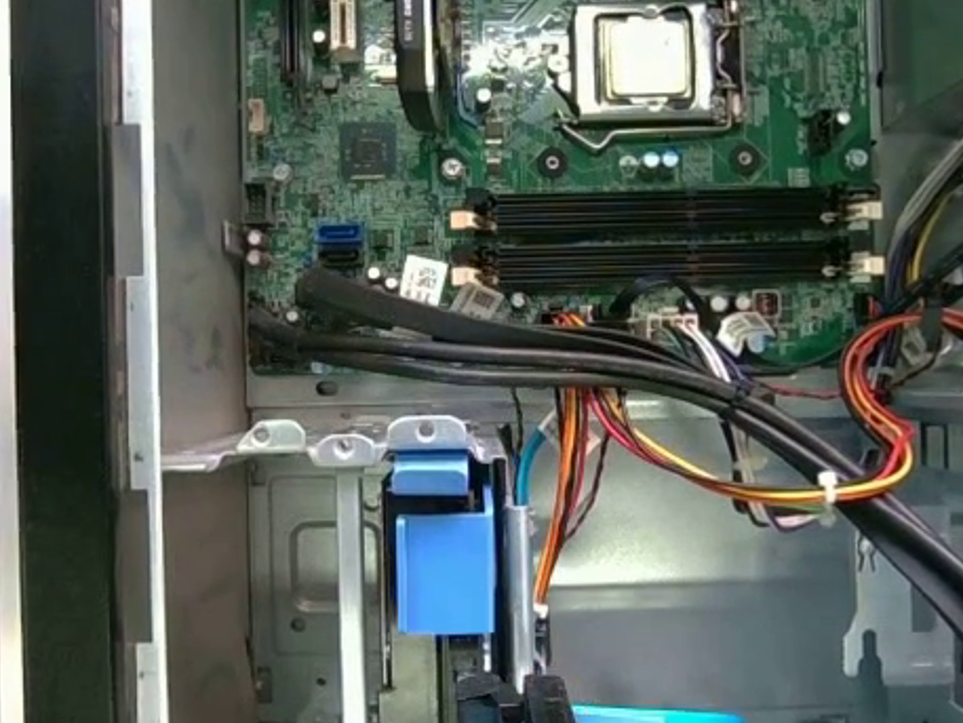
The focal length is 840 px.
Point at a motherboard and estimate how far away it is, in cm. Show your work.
Position in the image: (546, 83)
Endpoints: (243, 109), (869, 109)
Size in pixels = 869 - 243 = 626 px
Physical size: about 24.5 cm
Distance from the camera = focal length * physical size / size in pixels = 840 * 24.5 / 626 = 32.9 cm
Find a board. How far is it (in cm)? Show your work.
Position in the image: (336, 152)
Endpoints: (243, 86), (866, 66)
Size in pixels = sqrt((866 - 243)^2 + (86 - 66)^2) = 623 px
Physical size: about 24.5 cm
Distance from the camera = focal length * physical size / size in pixels = 840 * 24.5 / 623 = 33.0 cm
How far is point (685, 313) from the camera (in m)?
0.306
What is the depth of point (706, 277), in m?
0.316
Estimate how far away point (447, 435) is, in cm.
18.2
